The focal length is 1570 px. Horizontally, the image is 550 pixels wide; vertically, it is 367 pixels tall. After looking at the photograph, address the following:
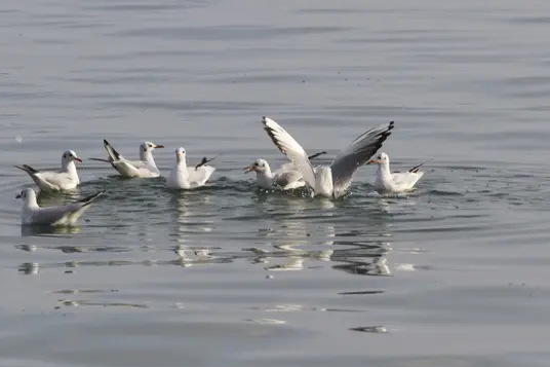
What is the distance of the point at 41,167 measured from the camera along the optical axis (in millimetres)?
19703

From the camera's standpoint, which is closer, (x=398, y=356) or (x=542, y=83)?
(x=398, y=356)

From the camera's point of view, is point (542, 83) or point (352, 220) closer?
point (352, 220)

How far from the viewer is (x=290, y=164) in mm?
19001

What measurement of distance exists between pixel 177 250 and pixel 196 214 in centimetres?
203

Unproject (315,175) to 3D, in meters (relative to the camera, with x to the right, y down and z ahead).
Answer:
(0.46, -0.09, 17.89)

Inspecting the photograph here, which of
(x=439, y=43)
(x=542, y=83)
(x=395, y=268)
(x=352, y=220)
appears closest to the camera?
(x=395, y=268)

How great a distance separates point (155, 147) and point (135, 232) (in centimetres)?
436

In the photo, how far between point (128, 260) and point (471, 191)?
4.95m

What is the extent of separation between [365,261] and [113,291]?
240 cm

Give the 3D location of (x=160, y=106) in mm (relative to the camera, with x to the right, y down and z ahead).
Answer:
(-1737, -1168, 23786)

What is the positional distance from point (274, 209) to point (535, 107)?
7.48 metres

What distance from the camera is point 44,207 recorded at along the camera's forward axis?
17753 mm

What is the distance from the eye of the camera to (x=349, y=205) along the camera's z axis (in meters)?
17.2

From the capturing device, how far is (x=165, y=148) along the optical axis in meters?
20.8

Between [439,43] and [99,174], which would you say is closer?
[99,174]

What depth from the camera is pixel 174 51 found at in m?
29.3

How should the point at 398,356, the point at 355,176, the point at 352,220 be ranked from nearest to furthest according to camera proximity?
the point at 398,356 < the point at 352,220 < the point at 355,176

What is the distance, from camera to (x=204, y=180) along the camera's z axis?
59.6 feet

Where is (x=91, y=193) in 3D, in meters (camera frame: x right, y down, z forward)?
(-2.16, 0.12, 18.44)

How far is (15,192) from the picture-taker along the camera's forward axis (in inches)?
700

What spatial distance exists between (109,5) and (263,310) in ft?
85.0

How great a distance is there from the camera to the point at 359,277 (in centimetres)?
1322
